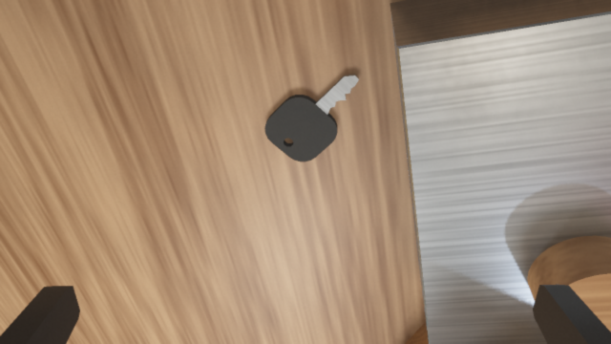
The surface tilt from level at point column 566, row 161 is 0 deg.
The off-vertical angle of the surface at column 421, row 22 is 0 deg.
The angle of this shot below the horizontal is 56 deg.
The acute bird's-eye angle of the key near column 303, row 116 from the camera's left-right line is 48 deg.
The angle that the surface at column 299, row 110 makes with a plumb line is 90 deg.
